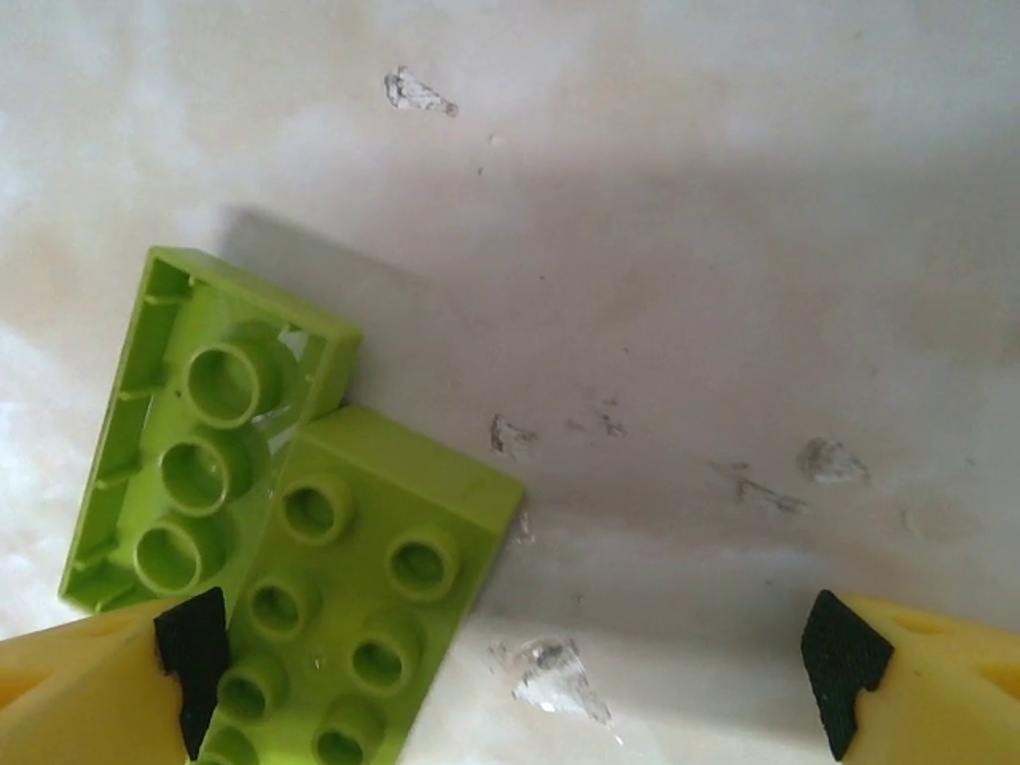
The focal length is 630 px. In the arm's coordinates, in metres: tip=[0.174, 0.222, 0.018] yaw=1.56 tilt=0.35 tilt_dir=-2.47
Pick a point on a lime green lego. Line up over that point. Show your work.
Lime green lego: at (388, 525)
Spot straight below the gripper: (528, 592)
Gap right in the image: about -0.016 m
Gap up in the image: about 0.017 m
Image right, in the arm's axes = (cos(yaw), sin(yaw)) = (cos(1.56), sin(1.56)) = (0.011, 1.000)
Image up, in the arm's axes = (-sin(yaw), cos(yaw)) = (-1.000, 0.011)
Move = gap right * image right + gap up * image up = -0.016 * (0.011, 1.000) + 0.017 * (-1.000, 0.011) = (-0.017, -0.016) m
New position = tip + move = (0.174, 0.222) + (-0.017, -0.016) = (0.157, 0.206) m
Distance to move = sqrt((-0.017)^2 + (-0.016)^2) = 0.023 m
Lined up to begin with (within 0.02 m)? 0.023 >= 0.02, so no
